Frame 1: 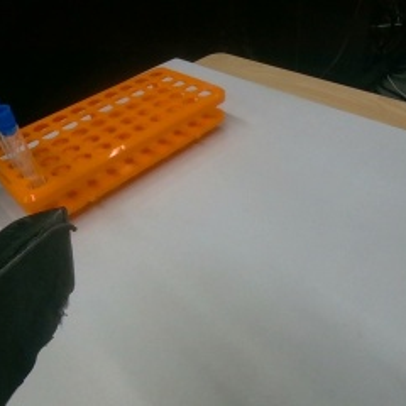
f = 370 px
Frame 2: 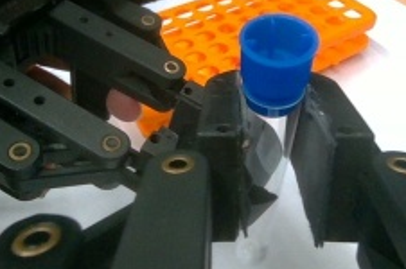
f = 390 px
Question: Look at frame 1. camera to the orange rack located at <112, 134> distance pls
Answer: 36.5cm

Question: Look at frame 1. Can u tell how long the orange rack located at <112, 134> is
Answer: 23.9cm

